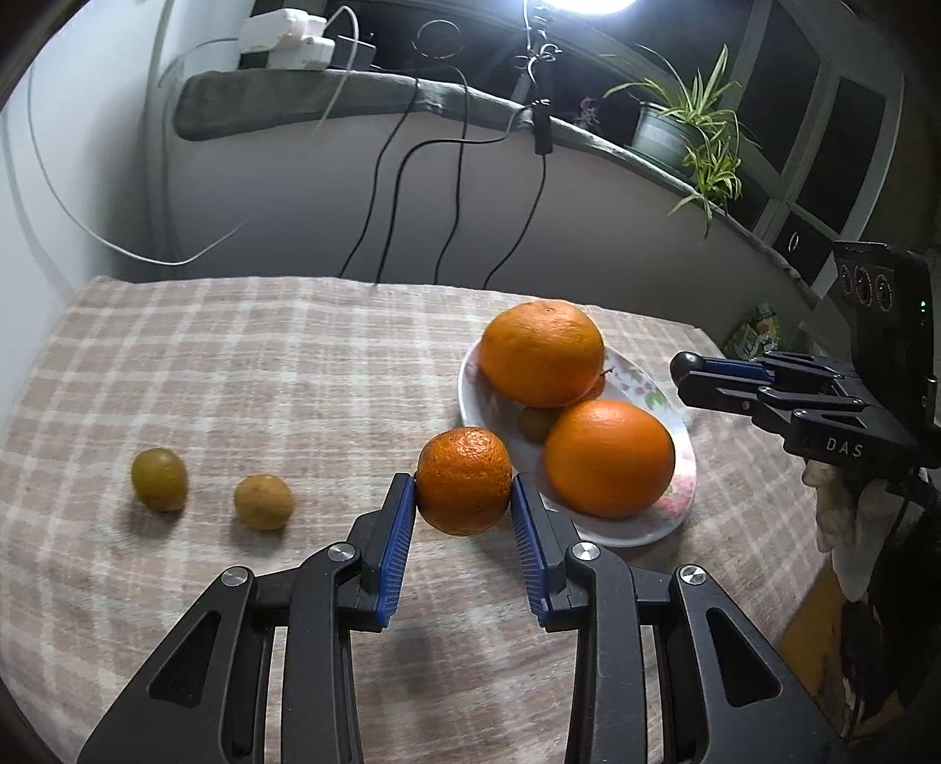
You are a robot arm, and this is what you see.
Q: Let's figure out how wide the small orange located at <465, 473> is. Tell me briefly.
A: Looks like 0.031 m.
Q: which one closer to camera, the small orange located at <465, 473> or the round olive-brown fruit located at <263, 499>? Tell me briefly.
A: That's the small orange.
